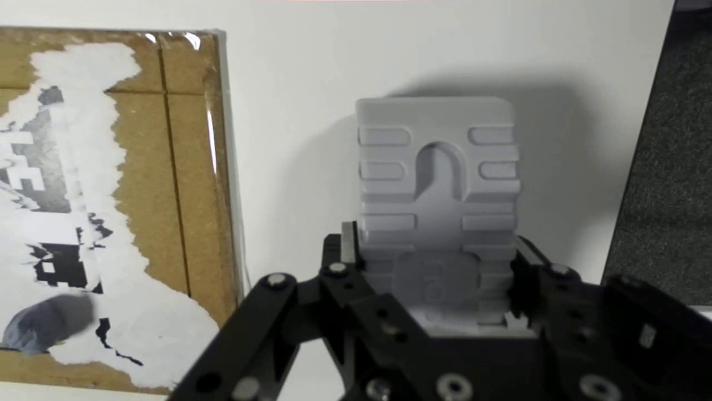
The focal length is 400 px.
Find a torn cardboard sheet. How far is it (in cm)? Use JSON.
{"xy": [70, 252], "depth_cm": 21.7}
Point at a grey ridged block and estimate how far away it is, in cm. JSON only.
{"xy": [438, 155], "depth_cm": 13.2}
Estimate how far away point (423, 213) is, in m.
0.133
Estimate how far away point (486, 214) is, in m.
0.132
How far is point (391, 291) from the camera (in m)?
0.139
